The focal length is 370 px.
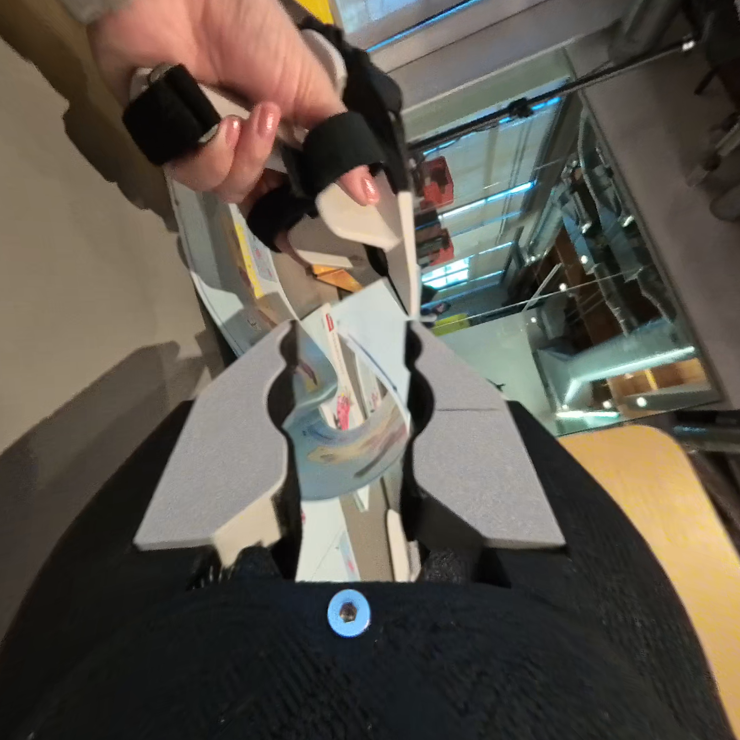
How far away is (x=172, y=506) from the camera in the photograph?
67mm

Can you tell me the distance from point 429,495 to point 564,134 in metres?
5.406

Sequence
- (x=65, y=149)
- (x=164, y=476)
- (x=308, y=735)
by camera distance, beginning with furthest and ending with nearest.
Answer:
(x=65, y=149), (x=164, y=476), (x=308, y=735)

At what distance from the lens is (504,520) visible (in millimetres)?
68

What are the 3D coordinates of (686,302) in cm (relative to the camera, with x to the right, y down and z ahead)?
(207.3, -45.3, 252.8)

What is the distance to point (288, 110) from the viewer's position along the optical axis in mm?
160

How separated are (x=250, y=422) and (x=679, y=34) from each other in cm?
411.2

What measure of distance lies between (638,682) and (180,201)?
0.250 metres

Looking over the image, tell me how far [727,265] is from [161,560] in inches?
135.72

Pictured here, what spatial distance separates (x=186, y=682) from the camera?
0.044 metres

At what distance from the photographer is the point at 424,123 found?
3.237 m

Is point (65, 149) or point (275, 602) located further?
point (65, 149)

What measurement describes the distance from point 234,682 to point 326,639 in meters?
0.012

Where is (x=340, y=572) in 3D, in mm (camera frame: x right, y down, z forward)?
(-24, 155, 288)

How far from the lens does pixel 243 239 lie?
0.270 meters

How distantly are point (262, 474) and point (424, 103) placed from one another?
11.918 ft

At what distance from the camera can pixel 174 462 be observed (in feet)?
0.249

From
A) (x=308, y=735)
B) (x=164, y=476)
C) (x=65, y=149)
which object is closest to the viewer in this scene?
(x=308, y=735)

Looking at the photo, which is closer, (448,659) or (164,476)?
(448,659)

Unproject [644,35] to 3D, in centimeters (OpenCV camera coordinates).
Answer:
(186.3, -229.3, 254.3)

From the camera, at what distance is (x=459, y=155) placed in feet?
14.343

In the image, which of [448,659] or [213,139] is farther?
[213,139]

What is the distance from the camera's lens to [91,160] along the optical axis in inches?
5.83
